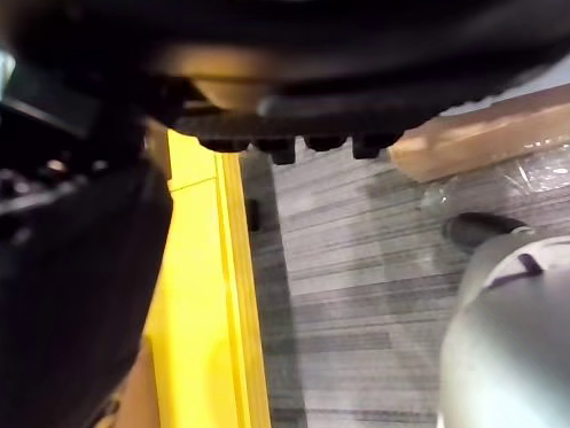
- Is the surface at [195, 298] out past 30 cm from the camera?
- yes
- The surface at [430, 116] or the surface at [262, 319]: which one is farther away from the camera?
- the surface at [262, 319]
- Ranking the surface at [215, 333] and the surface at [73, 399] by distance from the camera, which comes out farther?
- the surface at [215, 333]
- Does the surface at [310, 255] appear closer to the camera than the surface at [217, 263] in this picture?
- no
